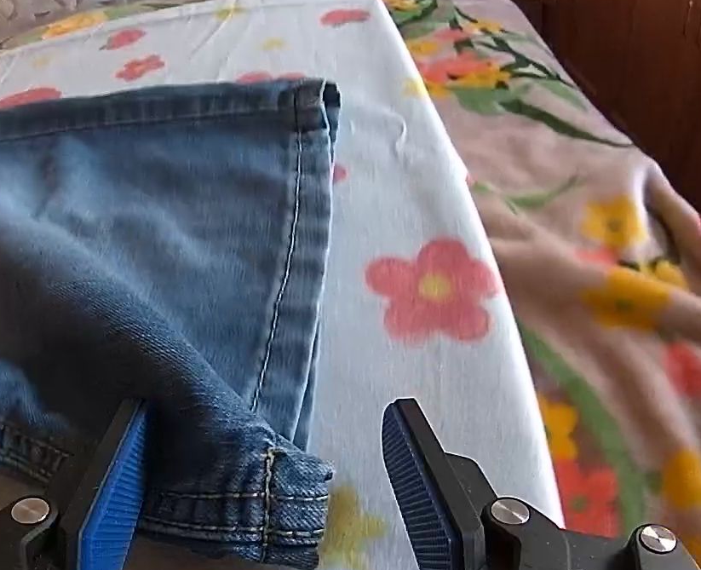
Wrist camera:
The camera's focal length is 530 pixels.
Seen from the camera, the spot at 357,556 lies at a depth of 15.7 cm.
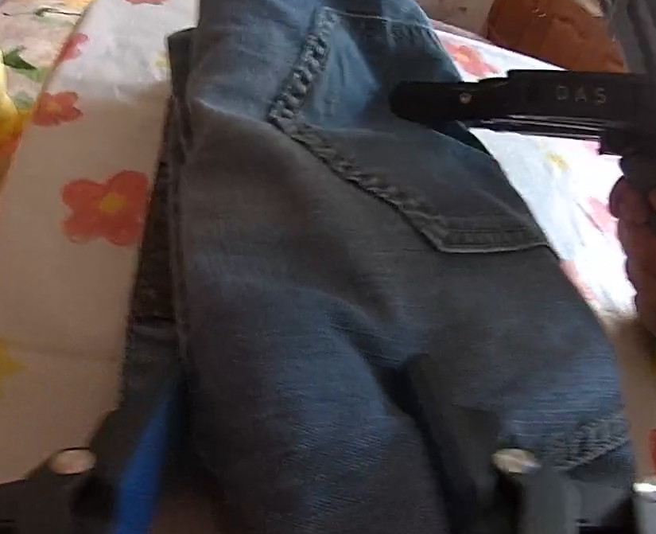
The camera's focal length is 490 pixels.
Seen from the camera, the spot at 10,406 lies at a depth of 12.0 cm.
